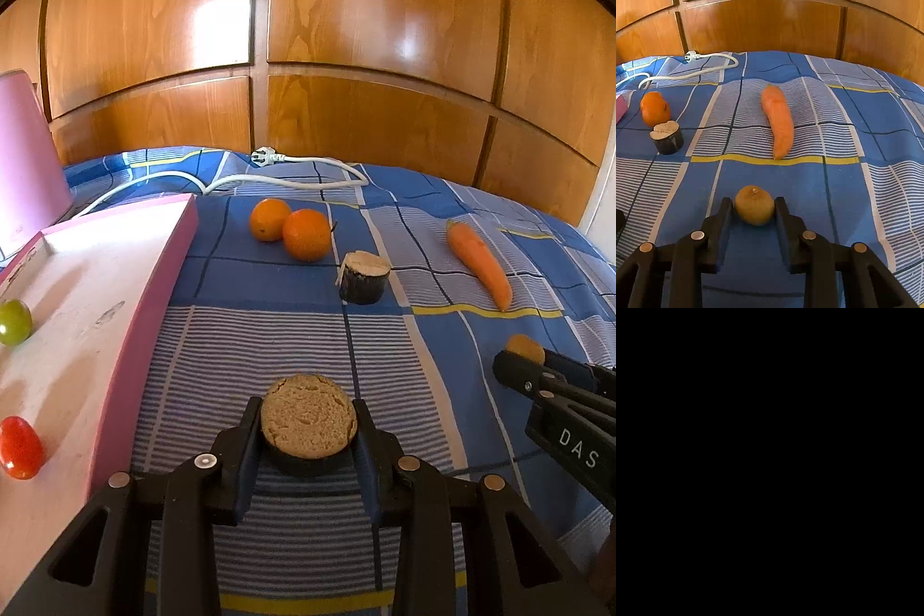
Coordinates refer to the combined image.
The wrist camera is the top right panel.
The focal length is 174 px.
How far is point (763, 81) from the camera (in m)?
0.25
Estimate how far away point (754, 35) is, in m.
0.34
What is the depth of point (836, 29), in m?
0.29
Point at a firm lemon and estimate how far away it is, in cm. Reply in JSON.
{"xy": [754, 205], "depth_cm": 10.9}
